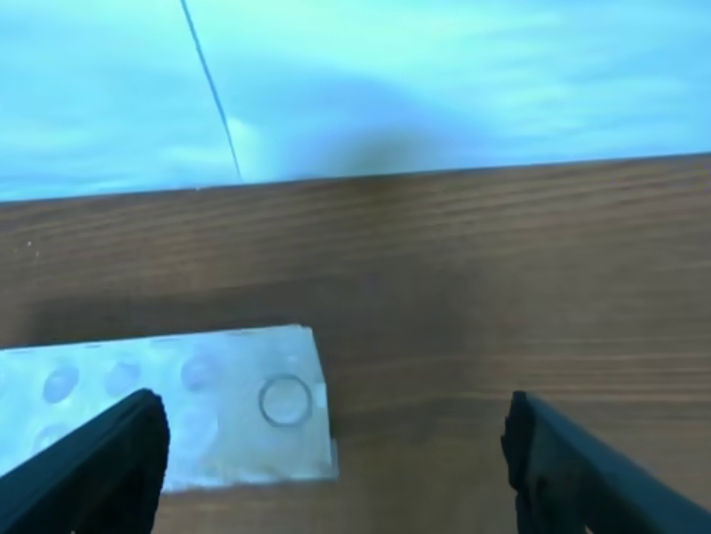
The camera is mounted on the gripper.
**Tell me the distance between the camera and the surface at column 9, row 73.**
~24.7 cm

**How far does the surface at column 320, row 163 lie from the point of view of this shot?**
~33.1 cm

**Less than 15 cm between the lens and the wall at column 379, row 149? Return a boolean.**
false

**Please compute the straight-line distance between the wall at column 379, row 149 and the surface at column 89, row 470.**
~28.4 cm

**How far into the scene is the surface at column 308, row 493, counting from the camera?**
~25.2 cm

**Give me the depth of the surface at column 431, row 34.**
~25.6 cm

